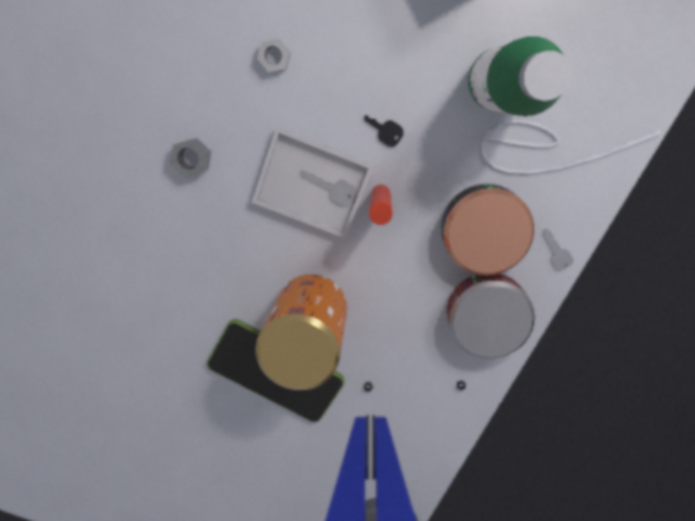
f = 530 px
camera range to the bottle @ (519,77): 35.1 cm.
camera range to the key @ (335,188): 51.6 cm.
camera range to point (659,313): 136.0 cm.
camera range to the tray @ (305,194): 52.3 cm.
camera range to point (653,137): 48.8 cm.
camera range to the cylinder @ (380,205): 43.8 cm.
